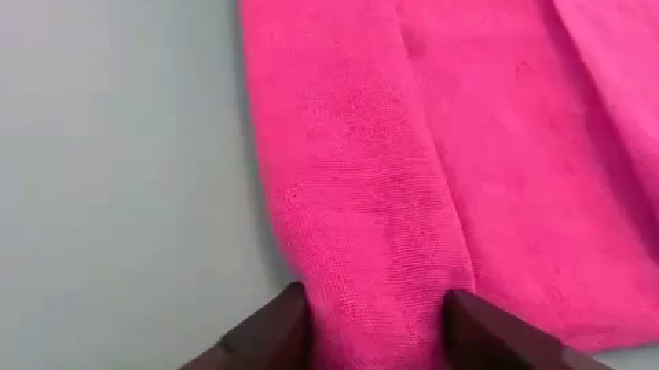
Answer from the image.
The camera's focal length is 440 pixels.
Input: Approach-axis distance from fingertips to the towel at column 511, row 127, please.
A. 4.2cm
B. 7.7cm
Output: A
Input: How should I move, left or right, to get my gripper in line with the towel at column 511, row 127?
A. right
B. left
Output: A
